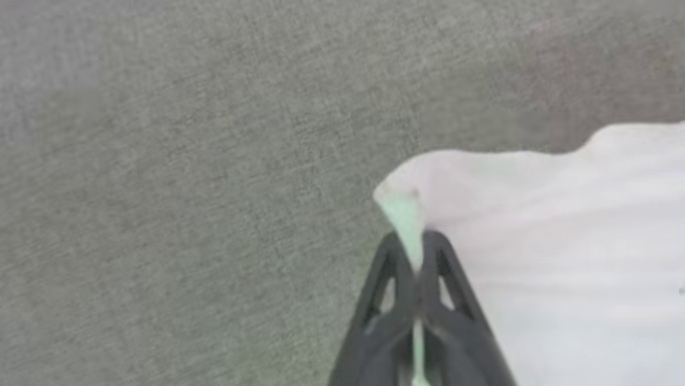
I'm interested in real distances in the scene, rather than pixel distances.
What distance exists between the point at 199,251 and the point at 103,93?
0.065 metres

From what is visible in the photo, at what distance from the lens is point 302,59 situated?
17.3 cm

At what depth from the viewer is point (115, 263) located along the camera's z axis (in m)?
0.177

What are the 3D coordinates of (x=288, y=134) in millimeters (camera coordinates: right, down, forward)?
(-18, -20, 172)

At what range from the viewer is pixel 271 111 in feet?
0.567

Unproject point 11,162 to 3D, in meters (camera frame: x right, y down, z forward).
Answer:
(-0.113, -0.011, 0.184)

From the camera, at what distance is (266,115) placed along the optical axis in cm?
17.3

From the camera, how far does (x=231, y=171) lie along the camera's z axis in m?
0.173

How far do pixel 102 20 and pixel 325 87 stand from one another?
0.272 feet

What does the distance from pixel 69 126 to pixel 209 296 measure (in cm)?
7.6

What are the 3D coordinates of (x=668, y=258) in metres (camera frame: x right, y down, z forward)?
(0.103, 0.021, 0.145)

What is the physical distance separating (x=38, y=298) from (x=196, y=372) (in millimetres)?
59

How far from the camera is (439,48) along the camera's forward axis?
0.167m

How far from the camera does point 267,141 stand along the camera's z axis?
17.3 cm

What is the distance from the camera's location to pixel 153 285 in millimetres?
175

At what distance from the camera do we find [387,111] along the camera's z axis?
0.168 m

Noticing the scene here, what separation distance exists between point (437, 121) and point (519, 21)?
0.047 meters

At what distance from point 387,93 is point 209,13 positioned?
0.225 ft
